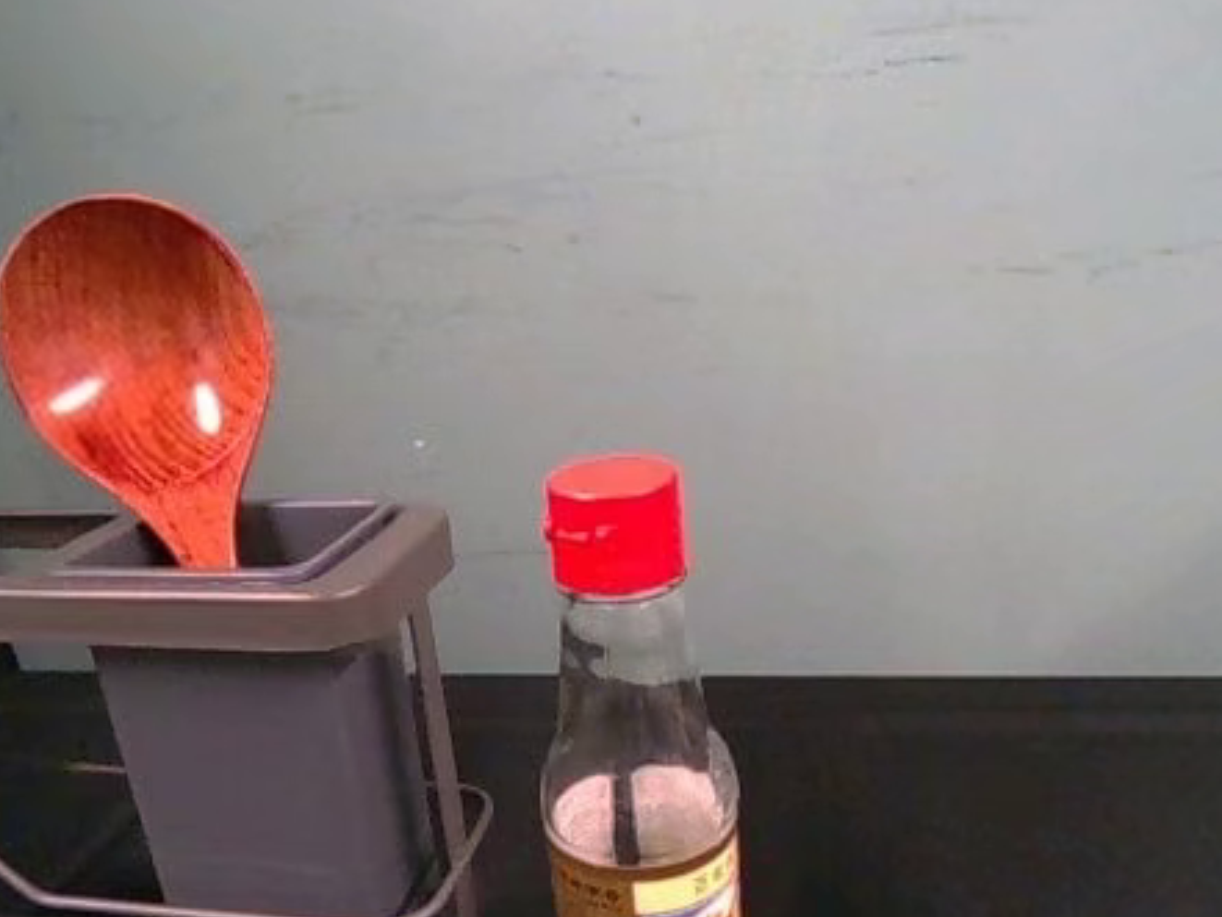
Prompt: Camera-to-wooden spoon located at (139, 350) range?
Response: Close to 10.2 inches.

Prompt: I'm about to grab the wooden spoon located at (139, 350). How wide is it?
Response: 2.7 inches

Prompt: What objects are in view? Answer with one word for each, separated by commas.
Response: spoon, holder, bottle

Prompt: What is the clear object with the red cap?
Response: It is a glass bottle with a label.

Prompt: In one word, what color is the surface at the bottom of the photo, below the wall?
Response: Black

